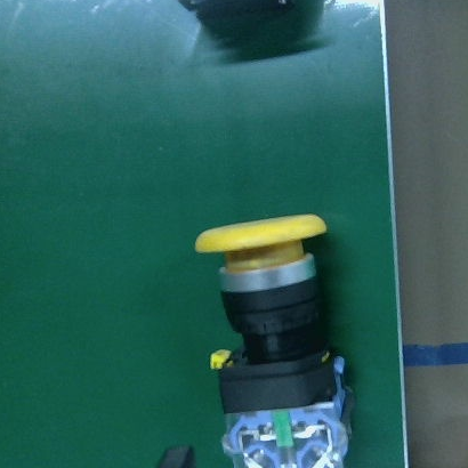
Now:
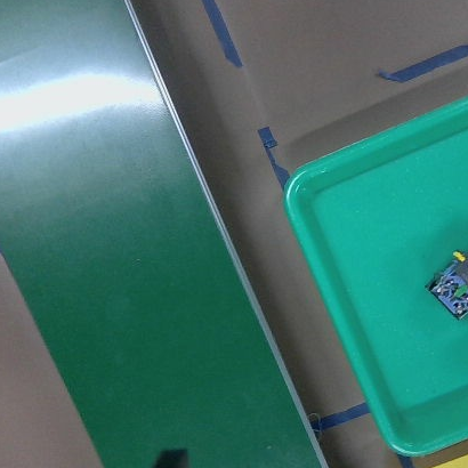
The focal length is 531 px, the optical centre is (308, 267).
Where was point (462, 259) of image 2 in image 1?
out of view
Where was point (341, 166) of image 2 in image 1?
out of view
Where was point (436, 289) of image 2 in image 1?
out of view
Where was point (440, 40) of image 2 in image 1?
out of view
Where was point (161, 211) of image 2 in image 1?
out of view
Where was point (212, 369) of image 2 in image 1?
[247, 139]
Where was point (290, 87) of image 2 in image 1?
out of view
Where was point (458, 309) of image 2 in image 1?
out of view
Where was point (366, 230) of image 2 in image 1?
out of view
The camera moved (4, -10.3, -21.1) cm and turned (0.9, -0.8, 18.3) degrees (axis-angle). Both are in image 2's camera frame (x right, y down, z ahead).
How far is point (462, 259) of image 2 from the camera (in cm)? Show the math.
In image 1: out of view, so can't triangulate
Estimated depth ≈ 41.4 cm
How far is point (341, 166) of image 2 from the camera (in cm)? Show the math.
In image 1: out of view, so can't triangulate
Estimated depth ≈ 41.3 cm
